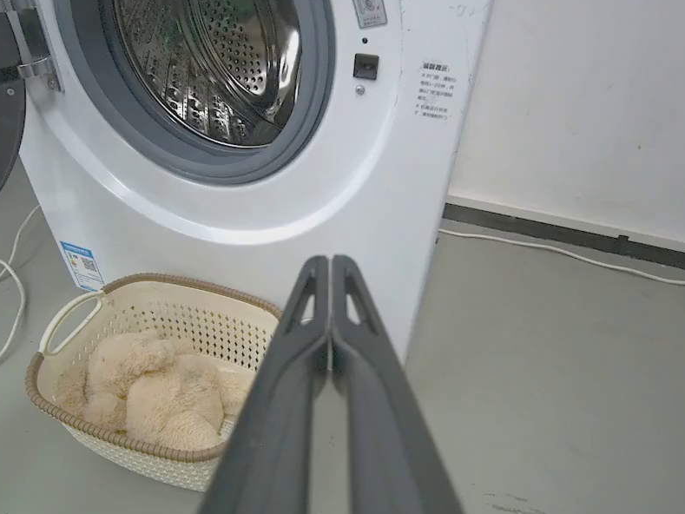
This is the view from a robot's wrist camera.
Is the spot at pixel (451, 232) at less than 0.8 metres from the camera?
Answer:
no
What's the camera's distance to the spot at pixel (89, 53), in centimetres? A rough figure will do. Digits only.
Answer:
49
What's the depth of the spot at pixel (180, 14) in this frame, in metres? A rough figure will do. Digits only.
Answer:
0.64
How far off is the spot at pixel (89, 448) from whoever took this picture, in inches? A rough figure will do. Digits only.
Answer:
21
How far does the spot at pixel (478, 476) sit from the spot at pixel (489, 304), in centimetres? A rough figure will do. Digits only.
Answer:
35
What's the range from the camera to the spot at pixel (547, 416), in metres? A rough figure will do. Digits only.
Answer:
0.67
